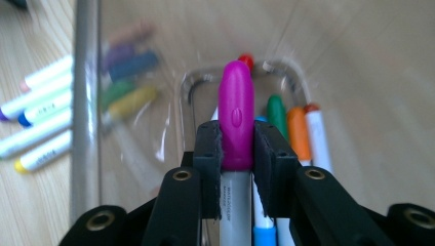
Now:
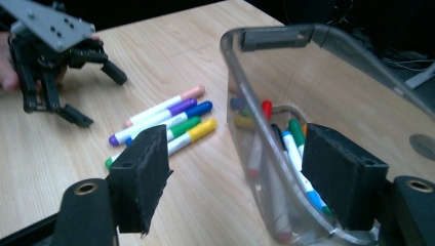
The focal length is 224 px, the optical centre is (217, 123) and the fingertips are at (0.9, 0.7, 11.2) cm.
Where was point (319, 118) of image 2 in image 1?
[330, 90]
